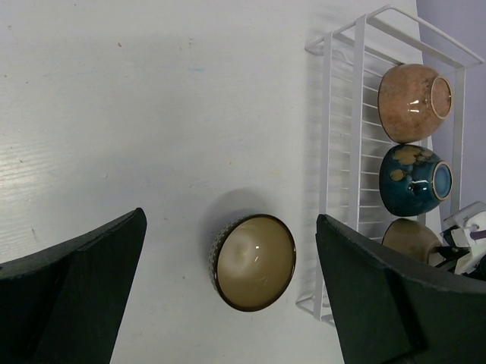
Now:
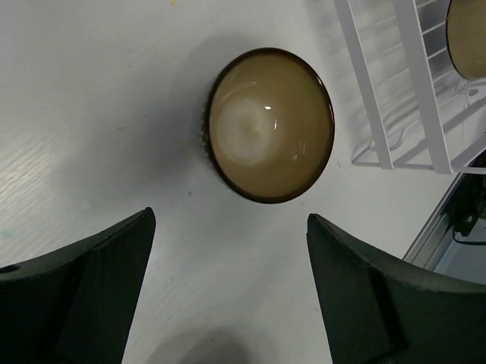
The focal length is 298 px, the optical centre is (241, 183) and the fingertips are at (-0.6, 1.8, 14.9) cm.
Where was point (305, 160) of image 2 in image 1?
[264, 289]
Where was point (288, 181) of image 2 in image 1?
[250, 298]
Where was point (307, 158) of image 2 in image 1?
[266, 288]
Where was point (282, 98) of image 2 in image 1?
[267, 244]
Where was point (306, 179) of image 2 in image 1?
[262, 301]
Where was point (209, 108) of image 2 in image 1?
[230, 232]
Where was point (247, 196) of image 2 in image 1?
[223, 296]
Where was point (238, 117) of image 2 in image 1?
[236, 242]
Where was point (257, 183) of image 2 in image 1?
[231, 290]
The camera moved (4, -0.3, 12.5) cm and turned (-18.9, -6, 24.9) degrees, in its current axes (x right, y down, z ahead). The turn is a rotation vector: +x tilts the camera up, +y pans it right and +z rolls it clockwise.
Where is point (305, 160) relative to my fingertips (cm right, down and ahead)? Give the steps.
Same point in image 1: (264, 289)
Lens distortion: small
Corrected for the turn = (264, 289) rotated by (18.9, 6, -24.9) degrees = (314, 165)
Parallax in x = 314 - 305 = 9 px, too small to triangulate
Depth by eye ≈ 24.7 cm
Right of the camera = (x - centre x) × depth / focal length = (305 - 241) × 24.7 / 298 = 5.3 cm
Down from the camera = (y - centre y) × depth / focal length = (160 - 183) × 24.7 / 298 = -1.9 cm
From the fingertips = (right, down, depth) - fingertips = (5.3, -1.9, 24.7) - (-0.6, 1.8, 14.9) = (5.9, -3.7, 9.8) cm
Between the fingers? no
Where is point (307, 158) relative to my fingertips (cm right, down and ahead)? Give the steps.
Same point in image 1: (266, 288)
Lens distortion: small
Corrected for the turn = (266, 288) rotated by (18.9, 6, -24.9) degrees = (315, 164)
Parallax in x = 315 - 307 = 8 px, too small to triangulate
Depth by eye ≈ 24.7 cm
Right of the camera = (x - centre x) × depth / focal length = (307 - 241) × 24.7 / 298 = 5.5 cm
Down from the camera = (y - centre y) × depth / focal length = (158 - 183) × 24.7 / 298 = -2.1 cm
From the fingertips = (right, down, depth) - fingertips = (5.5, -2.1, 24.7) - (-0.6, 1.8, 14.9) = (6.1, -3.9, 9.8) cm
Between the fingers? no
